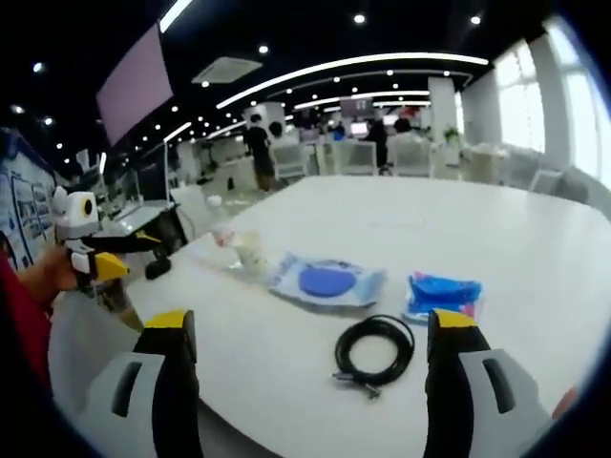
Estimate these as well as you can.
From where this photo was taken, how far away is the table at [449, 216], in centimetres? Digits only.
53.5
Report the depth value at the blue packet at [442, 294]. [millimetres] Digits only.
256
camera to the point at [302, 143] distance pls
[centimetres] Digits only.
299.8
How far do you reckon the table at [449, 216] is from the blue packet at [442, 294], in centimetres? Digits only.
39.0
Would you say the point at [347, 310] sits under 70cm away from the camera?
Yes
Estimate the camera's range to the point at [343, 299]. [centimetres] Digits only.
31.9
